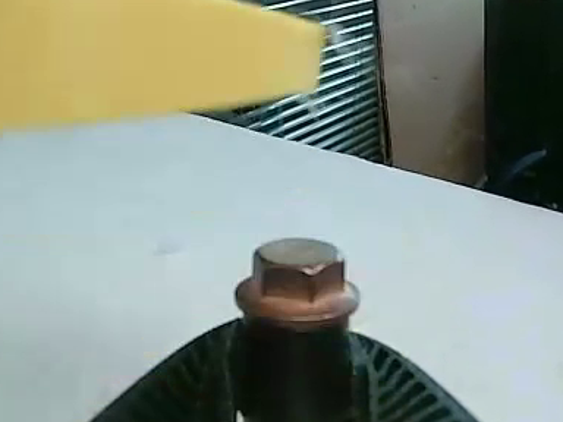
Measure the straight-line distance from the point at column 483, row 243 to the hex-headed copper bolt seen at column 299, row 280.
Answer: Roughly 344 mm.
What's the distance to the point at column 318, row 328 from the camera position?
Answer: Roughly 115 mm.
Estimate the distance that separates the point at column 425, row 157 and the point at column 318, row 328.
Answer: Roughly 1836 mm.
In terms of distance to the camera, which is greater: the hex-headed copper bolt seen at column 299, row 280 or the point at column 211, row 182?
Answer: The point at column 211, row 182.
